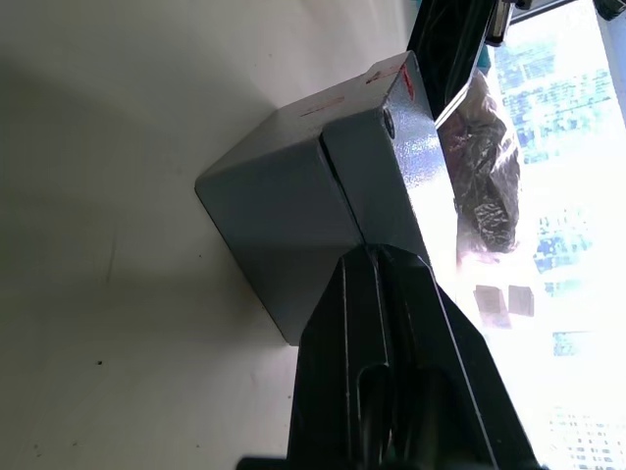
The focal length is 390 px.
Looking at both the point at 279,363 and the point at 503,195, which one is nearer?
the point at 279,363

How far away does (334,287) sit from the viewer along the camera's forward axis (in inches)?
3.15

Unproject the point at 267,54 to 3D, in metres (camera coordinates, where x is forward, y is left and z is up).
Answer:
(0.161, 0.019, 0.076)

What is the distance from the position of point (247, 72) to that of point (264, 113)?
16 mm

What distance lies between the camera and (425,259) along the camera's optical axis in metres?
0.099

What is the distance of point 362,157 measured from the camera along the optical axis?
0.086 metres

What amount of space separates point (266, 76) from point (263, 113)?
1.9cm

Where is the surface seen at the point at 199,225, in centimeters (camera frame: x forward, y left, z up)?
(10.7, 3.2, 0.3)

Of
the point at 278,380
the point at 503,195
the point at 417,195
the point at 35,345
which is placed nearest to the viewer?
the point at 35,345

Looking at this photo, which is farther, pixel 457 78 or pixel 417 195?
pixel 457 78

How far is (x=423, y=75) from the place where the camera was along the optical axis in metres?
0.151

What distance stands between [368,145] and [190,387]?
72 millimetres

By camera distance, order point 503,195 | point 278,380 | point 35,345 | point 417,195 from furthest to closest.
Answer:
point 503,195, point 278,380, point 417,195, point 35,345

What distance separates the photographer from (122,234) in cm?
8.6

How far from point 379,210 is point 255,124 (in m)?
0.071

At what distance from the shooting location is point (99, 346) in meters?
0.078

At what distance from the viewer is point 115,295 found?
82 mm

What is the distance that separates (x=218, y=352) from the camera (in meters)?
0.105

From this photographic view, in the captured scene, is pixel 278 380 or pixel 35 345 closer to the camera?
pixel 35 345

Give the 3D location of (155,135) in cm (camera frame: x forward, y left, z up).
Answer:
(10.0, 4.1, 2.6)

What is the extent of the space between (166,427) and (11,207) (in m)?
0.056

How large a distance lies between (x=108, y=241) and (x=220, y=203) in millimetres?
32

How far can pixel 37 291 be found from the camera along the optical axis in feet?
0.232
